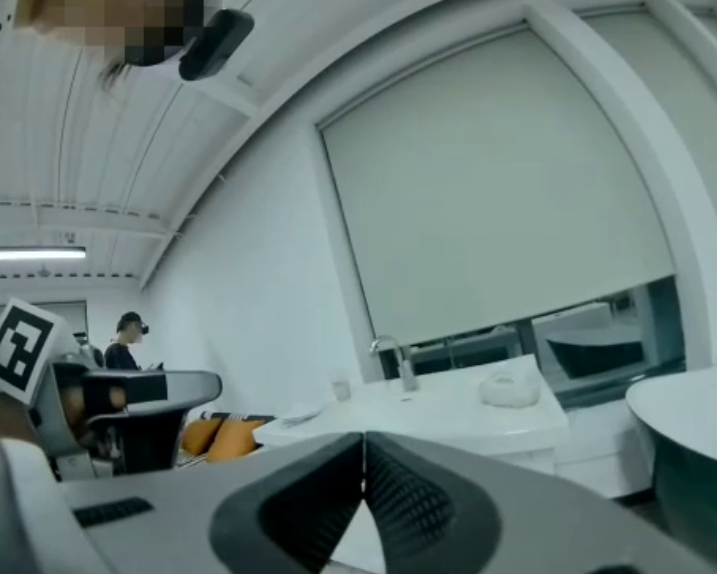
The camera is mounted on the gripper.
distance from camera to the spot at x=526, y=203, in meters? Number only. 0.73
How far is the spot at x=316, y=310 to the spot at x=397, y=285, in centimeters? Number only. 39
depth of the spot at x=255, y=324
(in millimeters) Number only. 1268
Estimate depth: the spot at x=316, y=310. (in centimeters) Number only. 108
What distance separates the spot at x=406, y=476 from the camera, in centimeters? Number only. 6
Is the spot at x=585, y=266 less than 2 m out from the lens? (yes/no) Yes.
